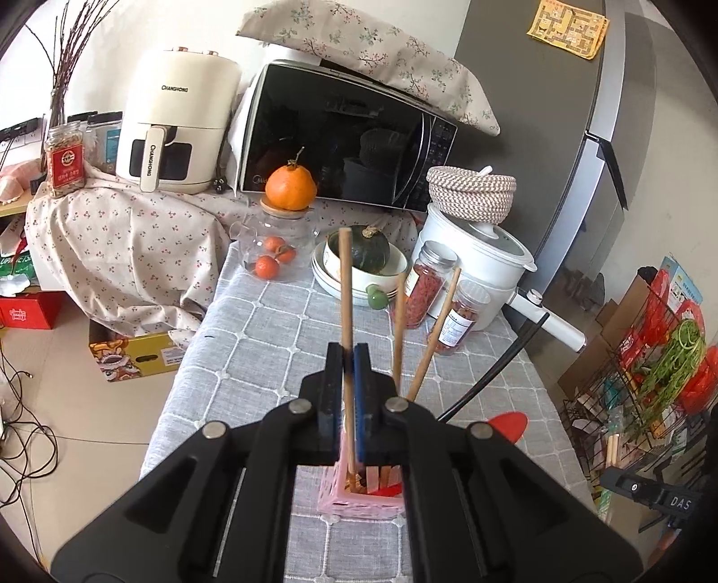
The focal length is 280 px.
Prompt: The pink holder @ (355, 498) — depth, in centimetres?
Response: 13.9

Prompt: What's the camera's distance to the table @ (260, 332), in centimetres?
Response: 36.0

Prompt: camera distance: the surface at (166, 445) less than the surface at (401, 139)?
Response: Yes.

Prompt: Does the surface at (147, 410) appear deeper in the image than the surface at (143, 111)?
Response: Yes.

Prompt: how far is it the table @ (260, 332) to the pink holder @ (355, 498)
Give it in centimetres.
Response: 26.2

